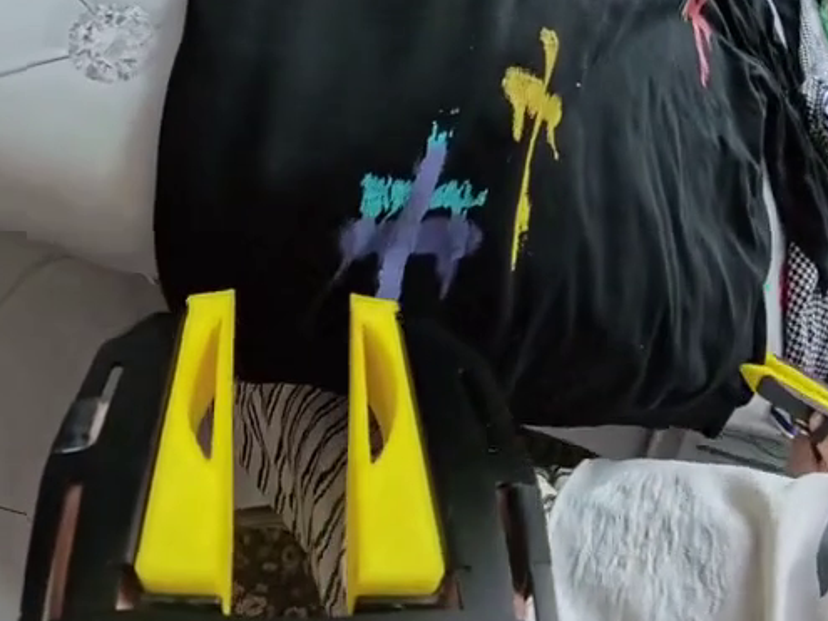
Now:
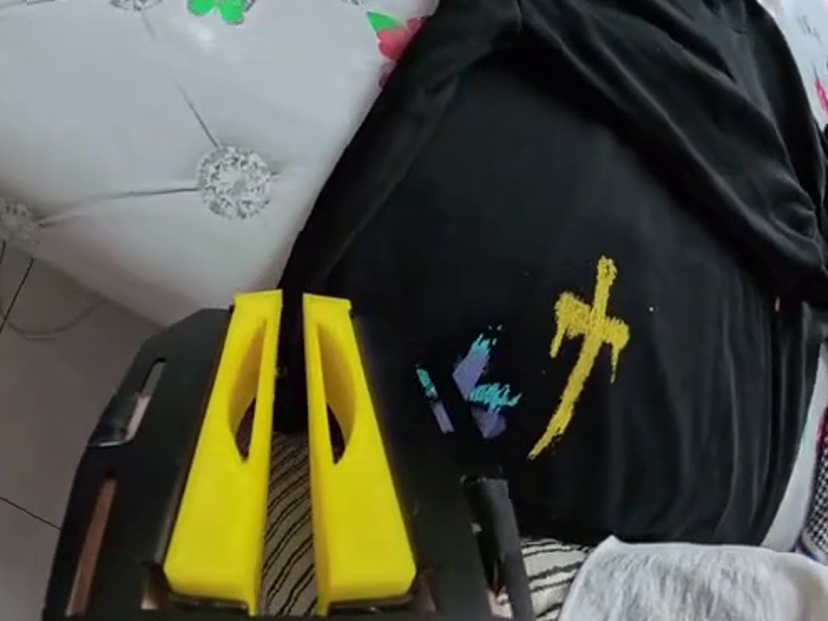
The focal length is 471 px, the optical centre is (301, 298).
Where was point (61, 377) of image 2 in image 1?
[0, 360]
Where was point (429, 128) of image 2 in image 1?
out of view
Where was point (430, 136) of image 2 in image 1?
out of view
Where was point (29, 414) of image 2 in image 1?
out of view
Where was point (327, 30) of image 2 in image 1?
out of view
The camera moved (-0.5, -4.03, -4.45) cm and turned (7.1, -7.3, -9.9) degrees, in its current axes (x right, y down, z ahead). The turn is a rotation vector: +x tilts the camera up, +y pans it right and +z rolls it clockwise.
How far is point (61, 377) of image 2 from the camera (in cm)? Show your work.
Same point in image 1: (0, 360)
Lens distortion: too large to triangulate
Depth ≈ 111.5 cm
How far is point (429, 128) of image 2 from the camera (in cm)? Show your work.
Same point in image 1: out of view, so can't triangulate
Depth ≈ 26.6 cm
